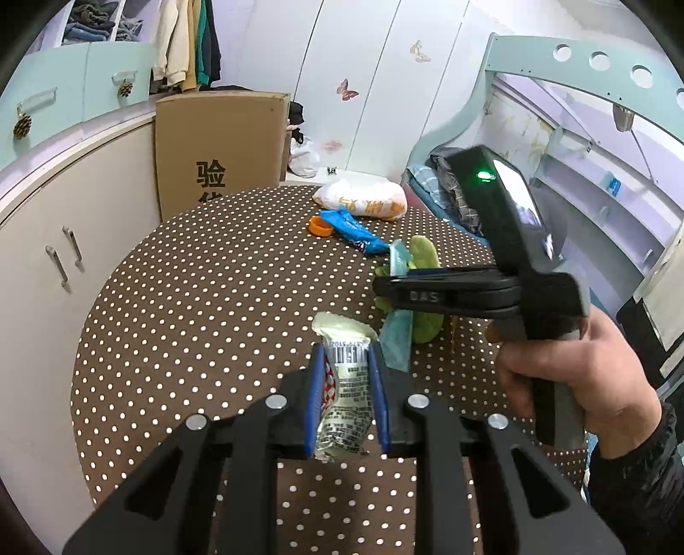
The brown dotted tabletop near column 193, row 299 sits 0.197 m from the camera.
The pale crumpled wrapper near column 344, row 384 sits 0.111 m from the camera.
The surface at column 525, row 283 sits 0.117 m from the camera.
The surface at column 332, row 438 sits 0.100 m from the camera.
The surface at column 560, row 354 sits 0.108 m from the camera.
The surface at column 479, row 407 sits 0.180 m from the camera.
